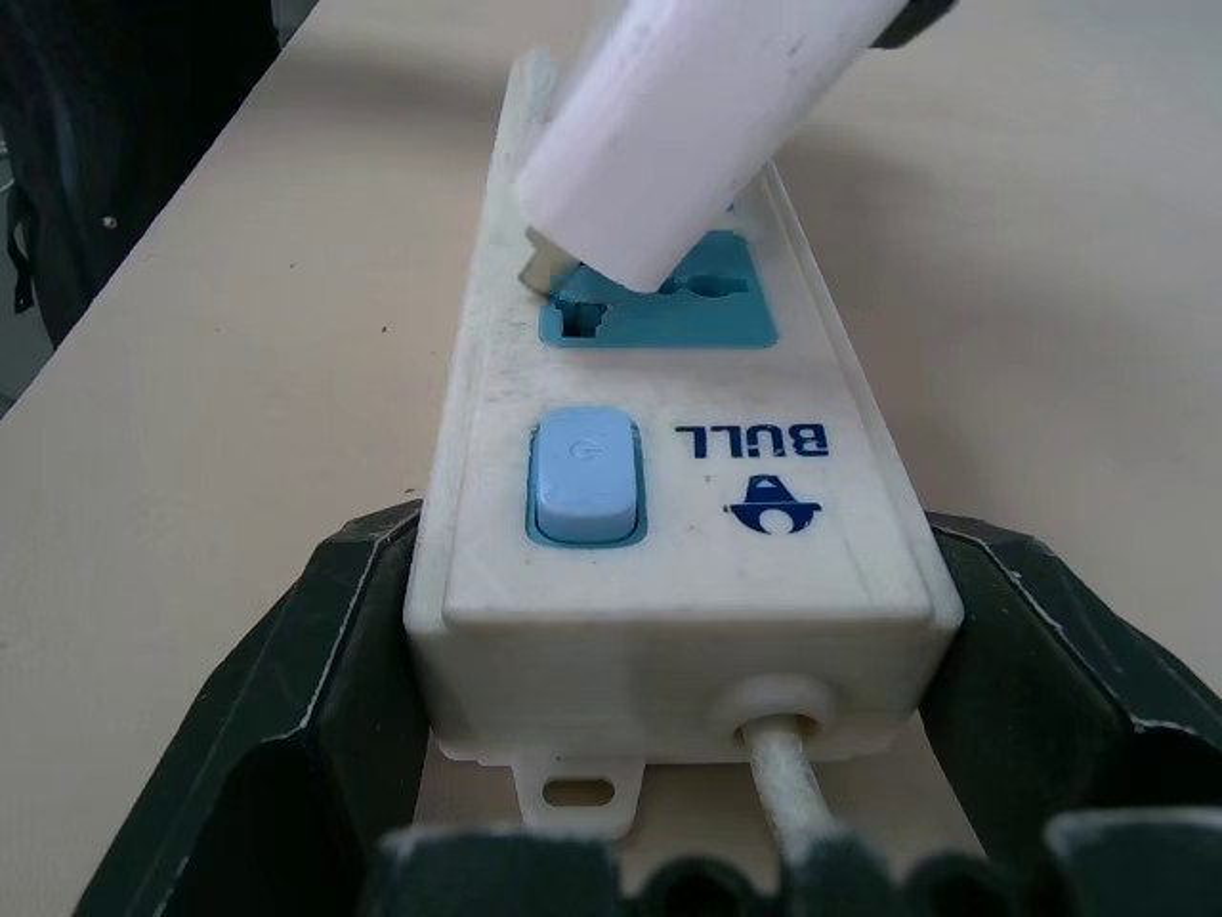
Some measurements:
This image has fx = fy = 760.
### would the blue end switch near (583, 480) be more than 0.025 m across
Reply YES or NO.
NO

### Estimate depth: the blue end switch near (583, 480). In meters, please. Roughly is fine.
0.08 m

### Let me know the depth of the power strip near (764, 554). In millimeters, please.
76 mm

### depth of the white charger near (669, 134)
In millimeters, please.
75 mm

